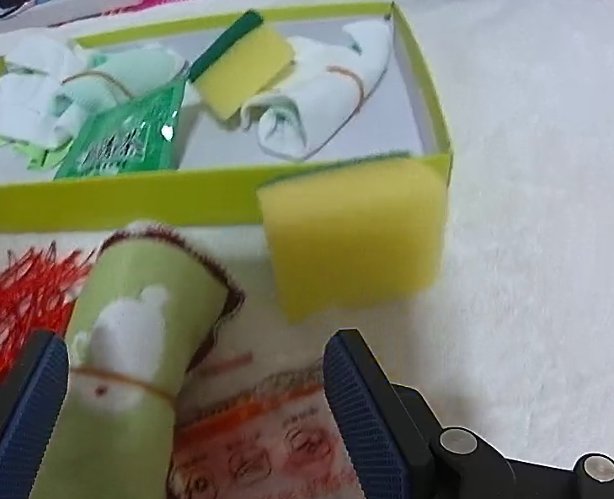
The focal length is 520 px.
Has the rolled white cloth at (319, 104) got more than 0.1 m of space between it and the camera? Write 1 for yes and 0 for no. 1
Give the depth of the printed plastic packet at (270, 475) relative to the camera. Its depth is about 0.137 m.
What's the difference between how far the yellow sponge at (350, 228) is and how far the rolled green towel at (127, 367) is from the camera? 0.028 m farther.
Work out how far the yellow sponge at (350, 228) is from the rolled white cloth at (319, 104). Just about 0.090 m.
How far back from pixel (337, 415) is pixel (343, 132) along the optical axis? Depth difference is 0.141 m.
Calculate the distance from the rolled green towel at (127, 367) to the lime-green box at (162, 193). Roughly 0.091 m.
